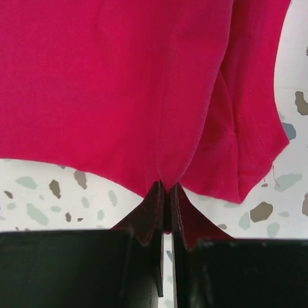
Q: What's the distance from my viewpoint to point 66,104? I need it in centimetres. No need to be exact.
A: About 21 cm.
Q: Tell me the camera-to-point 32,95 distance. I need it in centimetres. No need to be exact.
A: About 21 cm.
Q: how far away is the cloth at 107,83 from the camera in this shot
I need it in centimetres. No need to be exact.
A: About 20 cm.
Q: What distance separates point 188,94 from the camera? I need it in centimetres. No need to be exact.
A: About 15 cm.
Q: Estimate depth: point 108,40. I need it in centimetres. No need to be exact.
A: About 19 cm.
